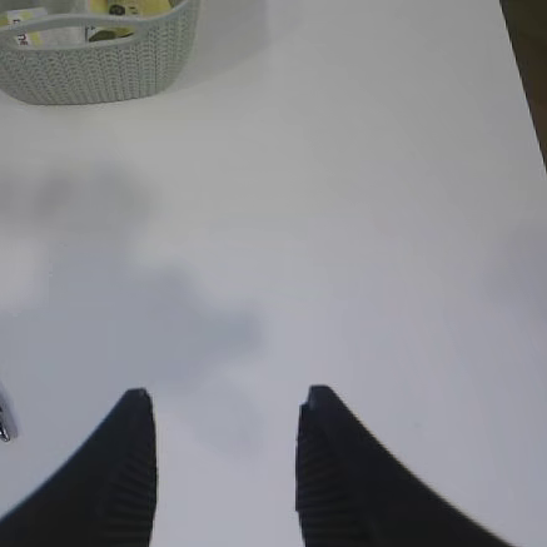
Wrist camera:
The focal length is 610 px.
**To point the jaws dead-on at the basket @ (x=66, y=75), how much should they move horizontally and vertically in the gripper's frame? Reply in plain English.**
The in-plane displacement from the gripper axis to the basket @ (x=66, y=75) amounts to 8.8 cm left and 3.0 cm up.

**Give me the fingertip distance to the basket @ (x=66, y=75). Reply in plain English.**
From the fingertips, the distance to the basket @ (x=66, y=75) comes to 30.2 cm.

